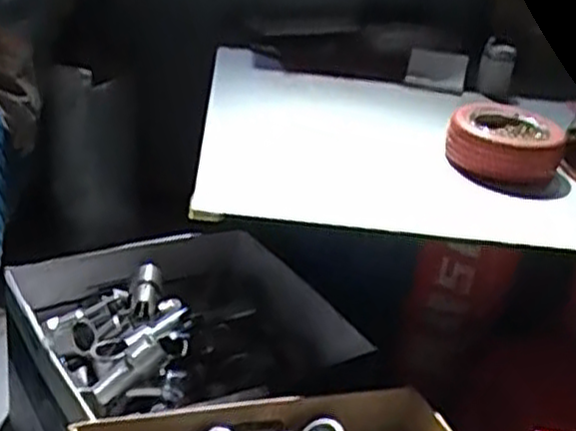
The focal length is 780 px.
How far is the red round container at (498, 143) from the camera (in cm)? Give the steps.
Endpoints: (446, 132), (564, 153)
True size ~ 14.8 cm
Size in pixels = sqrt((564 - 446)**2 + (153 - 132)**2) = 120 px
Depth = focal length * true size / size in pixels = 780 * 14.8 / 120 = 96.2 cm
